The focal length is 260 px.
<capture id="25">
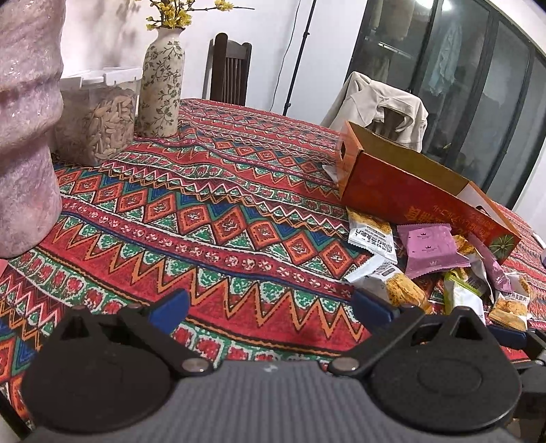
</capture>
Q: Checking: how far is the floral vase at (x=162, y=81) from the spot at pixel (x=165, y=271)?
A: 311 mm
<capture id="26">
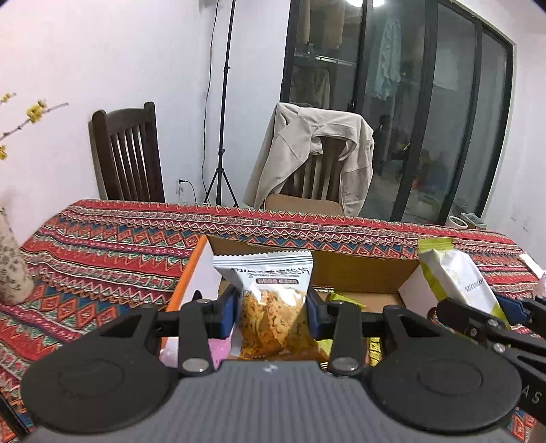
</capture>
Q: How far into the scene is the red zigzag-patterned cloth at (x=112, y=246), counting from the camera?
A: 402 mm
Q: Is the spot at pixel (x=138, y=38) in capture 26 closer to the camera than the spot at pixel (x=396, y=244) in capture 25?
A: no
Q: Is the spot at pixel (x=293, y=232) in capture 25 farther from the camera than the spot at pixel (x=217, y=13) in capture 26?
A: no
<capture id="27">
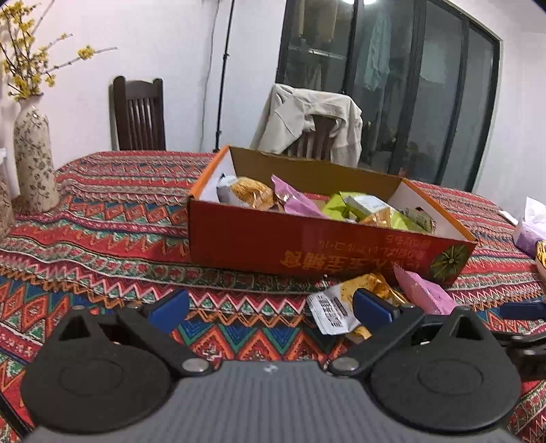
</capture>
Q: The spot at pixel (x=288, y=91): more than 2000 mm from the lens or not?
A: no
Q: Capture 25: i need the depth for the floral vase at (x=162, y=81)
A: 331 mm
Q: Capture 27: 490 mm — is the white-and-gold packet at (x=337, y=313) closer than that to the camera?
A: yes
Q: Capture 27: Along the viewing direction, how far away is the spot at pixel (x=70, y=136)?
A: 472 mm
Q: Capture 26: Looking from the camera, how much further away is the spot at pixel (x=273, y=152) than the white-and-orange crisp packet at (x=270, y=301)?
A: 1032 mm
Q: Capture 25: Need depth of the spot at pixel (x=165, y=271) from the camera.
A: 180 mm
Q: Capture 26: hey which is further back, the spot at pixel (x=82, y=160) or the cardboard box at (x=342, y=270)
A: the spot at pixel (x=82, y=160)
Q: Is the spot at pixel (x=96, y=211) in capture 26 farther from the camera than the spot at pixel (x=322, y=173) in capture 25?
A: yes
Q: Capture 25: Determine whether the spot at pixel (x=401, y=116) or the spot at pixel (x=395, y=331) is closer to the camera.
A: the spot at pixel (x=395, y=331)
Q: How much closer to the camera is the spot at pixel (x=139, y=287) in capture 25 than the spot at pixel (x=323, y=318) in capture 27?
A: 38 mm
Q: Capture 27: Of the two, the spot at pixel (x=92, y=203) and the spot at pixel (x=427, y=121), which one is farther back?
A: the spot at pixel (x=427, y=121)
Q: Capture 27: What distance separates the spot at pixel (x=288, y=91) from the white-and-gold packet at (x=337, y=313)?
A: 1213 mm
